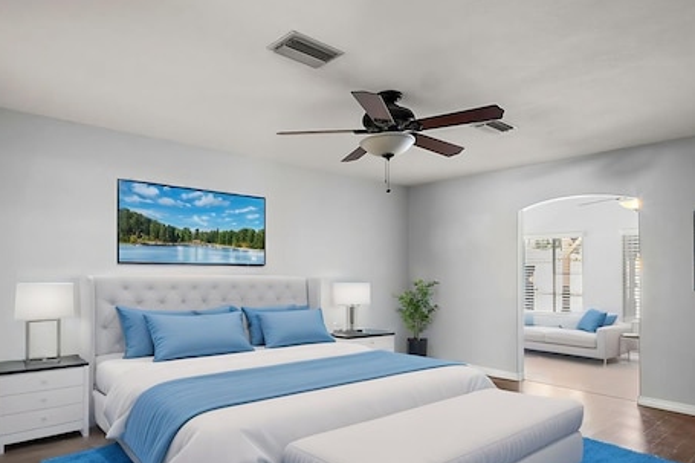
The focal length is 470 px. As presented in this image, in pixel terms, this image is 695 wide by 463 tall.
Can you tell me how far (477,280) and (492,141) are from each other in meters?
2.12

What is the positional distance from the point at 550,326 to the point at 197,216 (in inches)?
250

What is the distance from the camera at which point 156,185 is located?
4.56 metres

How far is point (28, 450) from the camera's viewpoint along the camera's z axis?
336 cm

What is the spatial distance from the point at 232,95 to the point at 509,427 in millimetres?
2873

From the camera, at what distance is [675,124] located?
4146 millimetres

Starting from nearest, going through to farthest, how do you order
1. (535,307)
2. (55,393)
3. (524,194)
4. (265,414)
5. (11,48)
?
1. (265,414)
2. (11,48)
3. (55,393)
4. (524,194)
5. (535,307)

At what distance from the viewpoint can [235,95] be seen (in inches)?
139

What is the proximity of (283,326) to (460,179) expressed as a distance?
335 centimetres

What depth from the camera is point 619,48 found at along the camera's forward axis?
2.80 m

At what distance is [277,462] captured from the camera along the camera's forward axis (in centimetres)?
219

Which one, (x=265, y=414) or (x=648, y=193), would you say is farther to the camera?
(x=648, y=193)

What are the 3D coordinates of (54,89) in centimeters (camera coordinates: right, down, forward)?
(-209, -100, 344)

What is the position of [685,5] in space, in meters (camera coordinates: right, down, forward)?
(1.65, -1.09, 2.37)

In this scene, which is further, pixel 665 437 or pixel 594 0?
pixel 665 437

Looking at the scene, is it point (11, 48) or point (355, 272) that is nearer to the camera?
point (11, 48)

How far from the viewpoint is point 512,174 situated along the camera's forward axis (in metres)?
5.85

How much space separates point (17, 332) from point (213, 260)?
1.78 meters

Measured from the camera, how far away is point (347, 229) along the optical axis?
20.4ft

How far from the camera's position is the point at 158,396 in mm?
2652

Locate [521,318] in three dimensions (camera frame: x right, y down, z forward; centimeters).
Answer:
(214, 108, 567)

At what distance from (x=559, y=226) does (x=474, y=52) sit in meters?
7.14

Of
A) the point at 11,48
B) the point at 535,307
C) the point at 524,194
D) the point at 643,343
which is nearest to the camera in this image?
the point at 11,48
